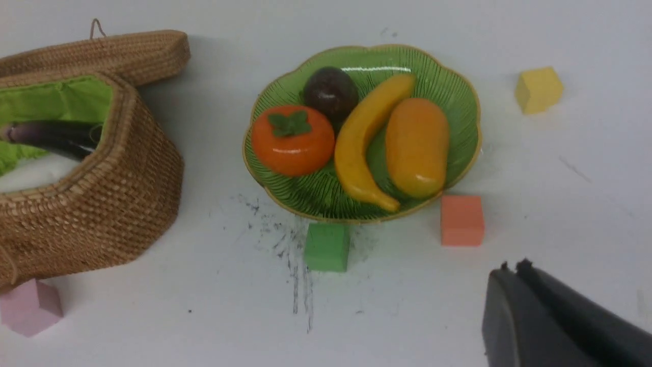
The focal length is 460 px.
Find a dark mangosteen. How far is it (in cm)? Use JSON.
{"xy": [330, 93], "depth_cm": 49.8}
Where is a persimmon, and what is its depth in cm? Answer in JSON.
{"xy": [291, 140], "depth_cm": 45.8}
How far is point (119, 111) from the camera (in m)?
0.43
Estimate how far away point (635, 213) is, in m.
0.42
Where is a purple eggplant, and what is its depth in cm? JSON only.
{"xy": [50, 136], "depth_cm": 45.4}
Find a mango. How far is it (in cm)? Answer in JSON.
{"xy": [416, 147], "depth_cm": 43.5}
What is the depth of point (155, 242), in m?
0.49
